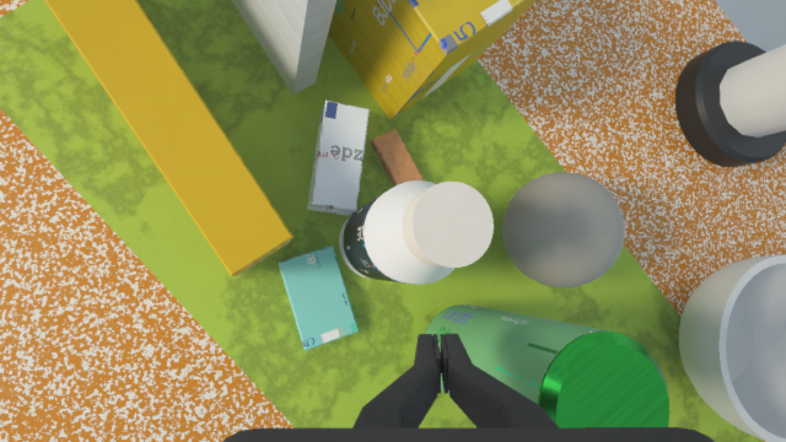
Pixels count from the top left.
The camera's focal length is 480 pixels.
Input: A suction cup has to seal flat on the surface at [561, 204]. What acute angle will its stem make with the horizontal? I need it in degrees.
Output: 53°
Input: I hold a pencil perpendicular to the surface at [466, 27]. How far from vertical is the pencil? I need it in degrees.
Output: 0°
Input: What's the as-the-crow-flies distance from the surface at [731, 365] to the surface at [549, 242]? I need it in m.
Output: 0.196 meters
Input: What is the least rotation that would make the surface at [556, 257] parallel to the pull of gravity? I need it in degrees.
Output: 42°
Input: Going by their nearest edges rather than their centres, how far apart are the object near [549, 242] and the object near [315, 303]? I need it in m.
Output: 0.095 meters
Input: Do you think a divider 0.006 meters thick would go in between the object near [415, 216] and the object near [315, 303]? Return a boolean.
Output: False
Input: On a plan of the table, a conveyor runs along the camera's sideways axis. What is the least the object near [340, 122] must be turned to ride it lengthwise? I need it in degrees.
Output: 83°
